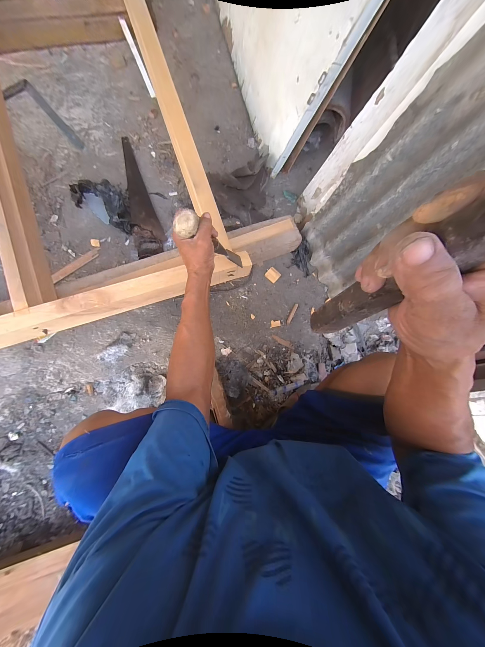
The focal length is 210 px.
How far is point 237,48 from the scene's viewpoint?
769mm

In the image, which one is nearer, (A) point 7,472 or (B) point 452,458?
(B) point 452,458

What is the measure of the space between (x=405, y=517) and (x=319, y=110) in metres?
0.889

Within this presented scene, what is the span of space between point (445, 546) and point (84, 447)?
0.380 m

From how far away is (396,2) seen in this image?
25.31 inches

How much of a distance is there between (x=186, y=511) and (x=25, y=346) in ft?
2.548

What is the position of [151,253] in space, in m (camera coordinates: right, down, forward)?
(-0.321, -0.246, 0.727)

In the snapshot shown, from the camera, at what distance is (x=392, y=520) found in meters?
0.212

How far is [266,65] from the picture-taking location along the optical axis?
0.668 meters

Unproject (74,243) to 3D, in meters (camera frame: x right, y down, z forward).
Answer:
(-0.591, -0.280, 0.727)

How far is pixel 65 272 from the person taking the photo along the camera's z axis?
70.5cm

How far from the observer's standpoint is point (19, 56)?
0.735 meters

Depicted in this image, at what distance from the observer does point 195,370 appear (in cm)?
37.0

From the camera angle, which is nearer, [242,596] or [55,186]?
[242,596]

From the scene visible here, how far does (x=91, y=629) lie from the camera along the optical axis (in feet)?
0.450

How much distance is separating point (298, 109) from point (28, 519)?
144.3cm

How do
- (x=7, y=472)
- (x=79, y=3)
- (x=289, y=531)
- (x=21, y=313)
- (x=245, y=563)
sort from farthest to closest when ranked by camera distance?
(x=79, y=3)
(x=7, y=472)
(x=21, y=313)
(x=289, y=531)
(x=245, y=563)

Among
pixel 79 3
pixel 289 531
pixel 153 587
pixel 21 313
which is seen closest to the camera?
pixel 153 587

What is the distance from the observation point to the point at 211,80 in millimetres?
825

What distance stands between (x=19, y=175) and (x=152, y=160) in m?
0.405

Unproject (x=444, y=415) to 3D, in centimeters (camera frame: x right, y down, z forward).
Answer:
(21.9, 10.0, 22.4)

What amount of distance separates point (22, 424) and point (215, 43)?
5.109 ft

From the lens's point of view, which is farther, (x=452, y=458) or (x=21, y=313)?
(x=21, y=313)
